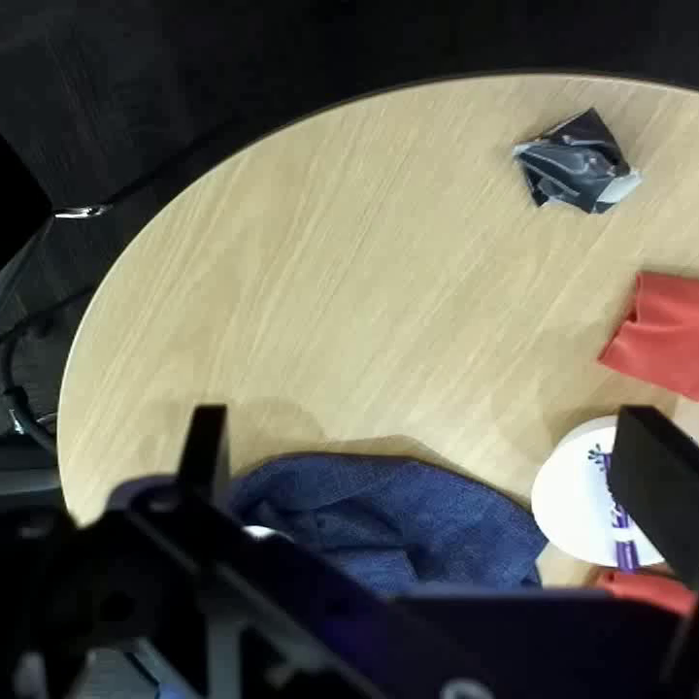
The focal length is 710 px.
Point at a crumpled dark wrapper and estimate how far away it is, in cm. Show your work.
Pixel: (578, 162)
Endpoints: (555, 127), (599, 213)
Apparent size = √((599 − 555)² + (213 − 127)²) = 97 px
Physical size ≈ 7.0 cm
Distance = focal length × physical size ÷ apparent size = 710 × 7.0 ÷ 97 = 51.2 cm
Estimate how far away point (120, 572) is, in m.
0.111
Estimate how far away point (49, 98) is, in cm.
136.4
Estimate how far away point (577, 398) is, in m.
0.617
